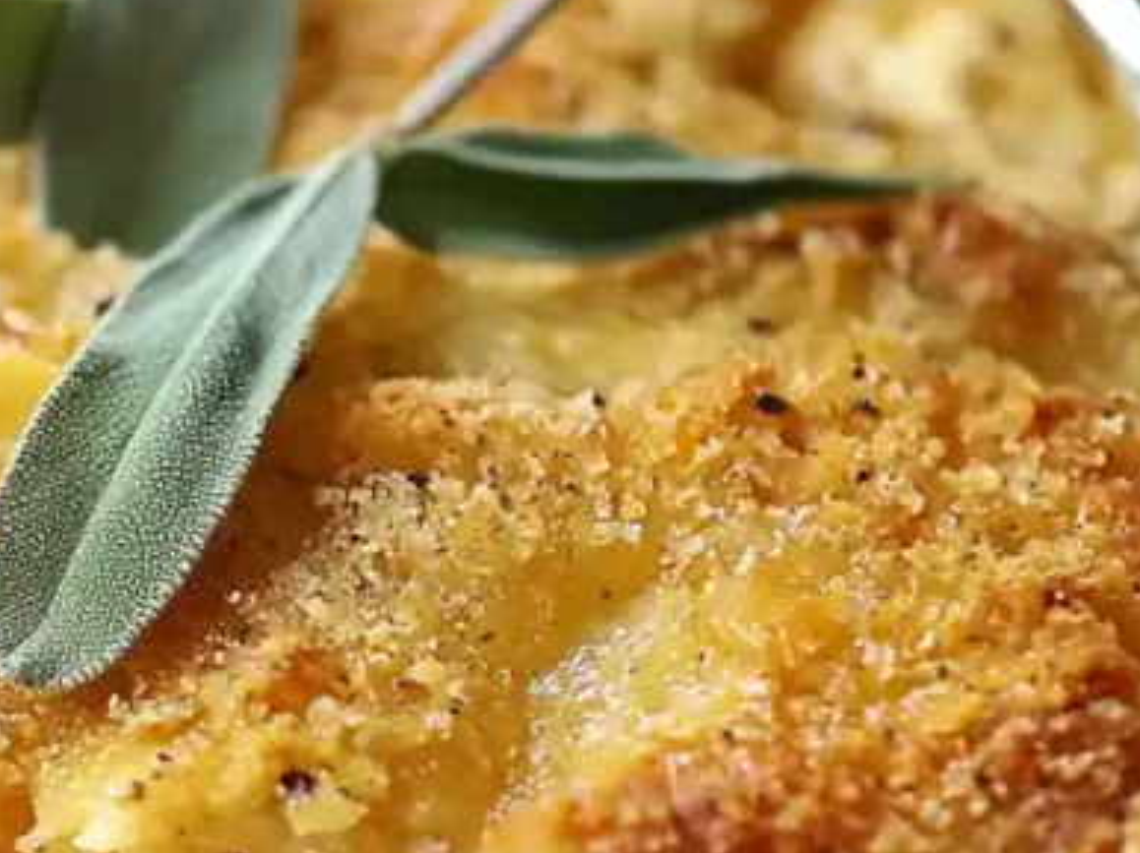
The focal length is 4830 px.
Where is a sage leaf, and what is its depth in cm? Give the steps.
Pixel: (586, 190)
Edge pixels: (382, 196), (925, 184)
Size in pixels = √((925 - 382)² + (196 - 184)²) = 543 px
Physical size ≈ 4.1 cm
Depth = focal length × physical size / size in pixels = 4830 × 4.1 / 543 = 36.5 cm
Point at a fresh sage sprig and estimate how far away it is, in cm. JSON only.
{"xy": [217, 219], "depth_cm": 35.9}
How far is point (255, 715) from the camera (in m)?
0.327
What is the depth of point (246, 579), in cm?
33.8
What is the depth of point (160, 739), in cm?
32.7
